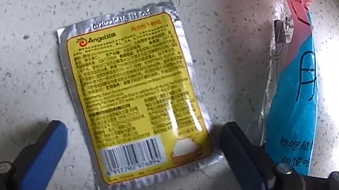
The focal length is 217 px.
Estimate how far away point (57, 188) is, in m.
0.106
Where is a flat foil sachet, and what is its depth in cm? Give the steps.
Position in the image: (135, 95)
Opposite edges: (77, 114), (194, 79)
Apparent size = √((194 - 77)² + (114 - 79)²) = 122 px
Physical size ≈ 6.9 cm
Depth = focal length · physical size / apparent size = 217 · 6.9 / 122 = 12.3 cm
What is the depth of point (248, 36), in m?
0.124
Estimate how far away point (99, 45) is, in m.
0.122
